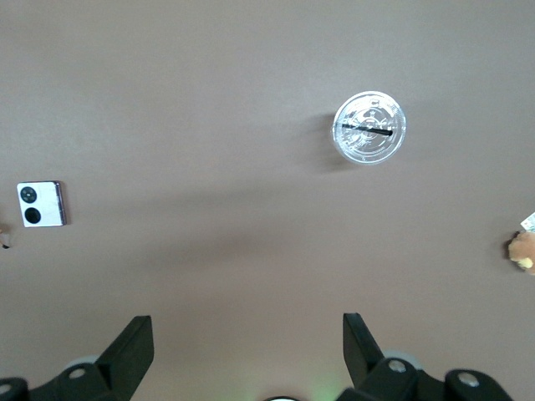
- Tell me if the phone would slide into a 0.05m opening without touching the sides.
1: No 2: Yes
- 1
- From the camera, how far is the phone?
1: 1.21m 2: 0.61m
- 2
